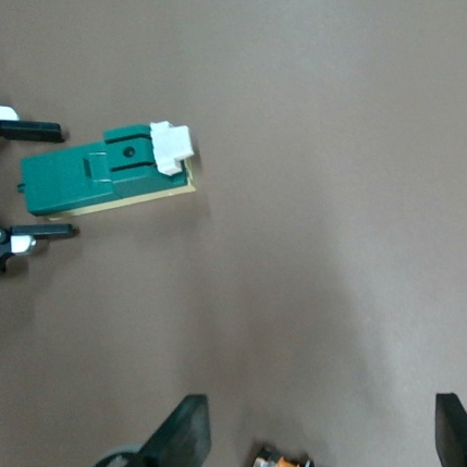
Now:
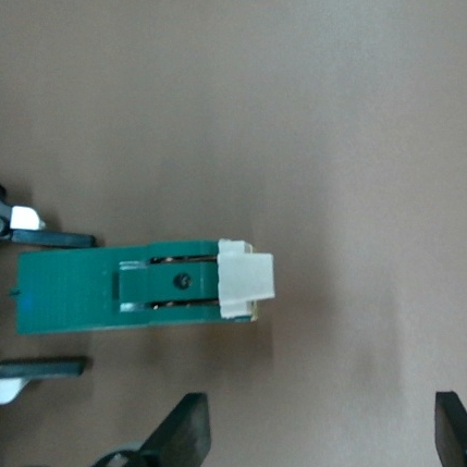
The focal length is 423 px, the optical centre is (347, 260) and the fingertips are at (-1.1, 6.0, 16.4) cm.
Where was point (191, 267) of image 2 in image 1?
[133, 142]
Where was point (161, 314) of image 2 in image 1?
[118, 176]
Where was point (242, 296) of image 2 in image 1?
[170, 155]
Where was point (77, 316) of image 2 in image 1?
[65, 193]
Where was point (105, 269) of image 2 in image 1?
[79, 159]
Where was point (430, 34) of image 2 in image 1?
out of view
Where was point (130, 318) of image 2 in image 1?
[99, 188]
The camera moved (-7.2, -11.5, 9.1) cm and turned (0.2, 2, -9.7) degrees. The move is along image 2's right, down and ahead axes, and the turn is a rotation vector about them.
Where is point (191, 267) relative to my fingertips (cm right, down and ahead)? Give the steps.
In image 1: (133, 142)
Lens distortion: small
Corrected for the turn = (133, 142) rotated by (-0.2, -2, 9.7) degrees = (138, 105)
Parallax in y = 105 - 267 = -162 px
Pixels from centre = 105 - 260 = -155 px
Depth = (focal length · move down - pixels from centre · move ahead) / parallax = (423 · (-11.5) - (-155) · 9.1) / (-162) = (-4864.5 - (-1410.5)) / (-162) = -3454 / (-162) = 21.3 cm
Right of the camera = (x - centre x) · depth / focal length = (191 - 347) · 21.3 / 423 = -7.9 cm
Down from the camera = (y - centre y) · depth / focal length = (267 - 260) · 21.3 / 423 = 0.4 cm
Offset = (right, down, depth) - fingertips = (-7.9, 0.4, 21.3) - (-1.1, 6.0, 16.4) = (-6.8, -5.6, 4.9) cm
Would the fingertips close on that exact spot? no
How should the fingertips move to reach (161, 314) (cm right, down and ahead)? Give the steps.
In image 1: (118, 176)
Lens distortion: small
Corrected for the turn = (118, 176) rotated by (-0.2, -2, 9.7) degrees = (117, 137)
Parallax in y = 137 - 314 = -177 px
Pixels from centre = 137 - 260 = -123 px
Depth = (focal length · move down - pixels from centre · move ahead) / parallax = (423 · (-11.5) - (-123) · 9.1) / (-177) = (-4864.5 - (-1119.3)) / (-177) = -3745.2 / (-177) = 21.2 cm
Right of the camera = (x - centre x) · depth / focal length = (161 - 347) · 21.2 / 423 = -9.3 cm
Down from the camera = (y - centre y) · depth / focal length = (314 - 260) · 21.2 / 423 = 2.7 cm
Offset = (right, down, depth) - fingertips = (-9.3, 2.7, 21.2) - (-1.1, 6.0, 16.4) = (-8.2, -3.3, 4.8) cm
Would the fingertips close on that exact spot? no
